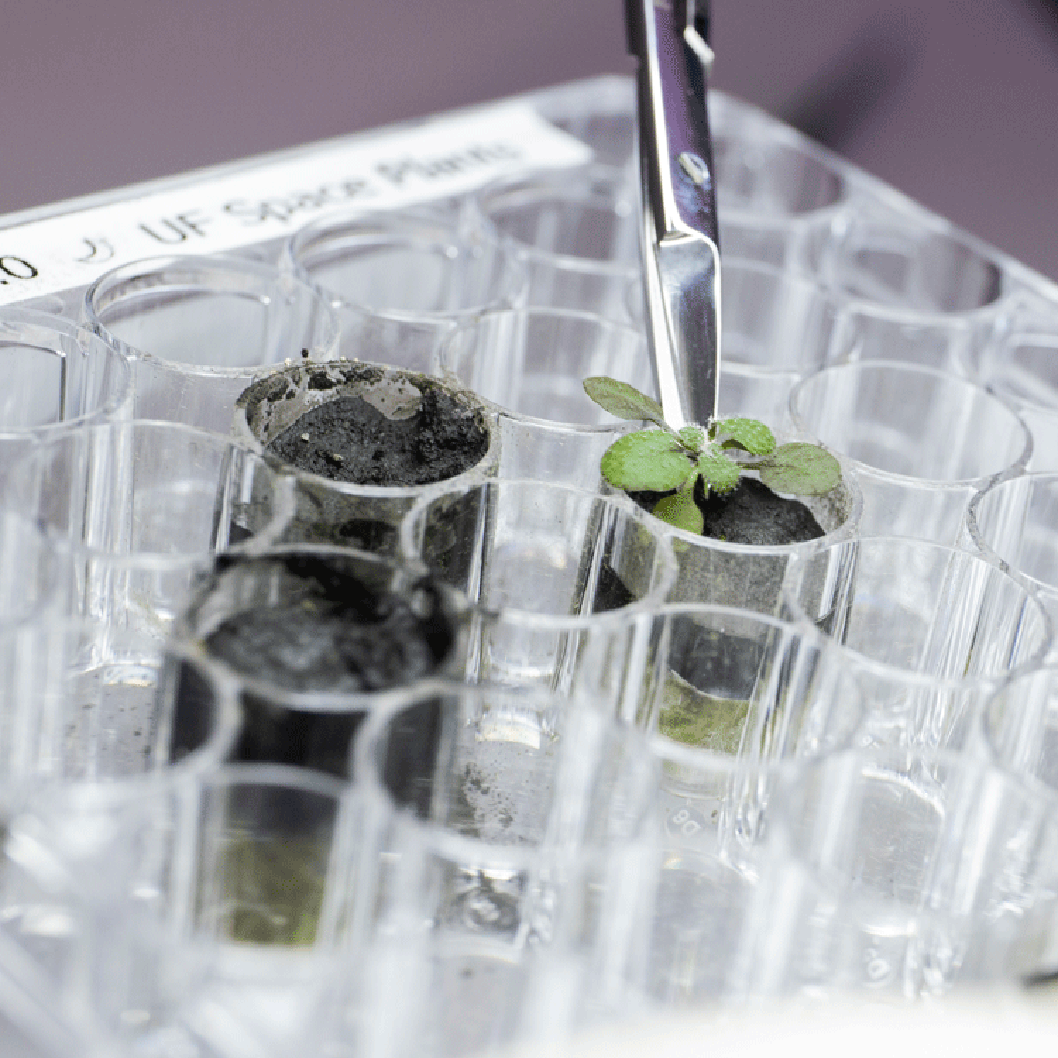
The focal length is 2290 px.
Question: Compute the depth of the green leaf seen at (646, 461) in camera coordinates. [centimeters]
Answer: ~10.5 centimeters

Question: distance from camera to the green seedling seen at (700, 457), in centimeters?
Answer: ~10.7 centimeters

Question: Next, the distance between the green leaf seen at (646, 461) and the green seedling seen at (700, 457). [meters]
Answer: ~0.003 meters

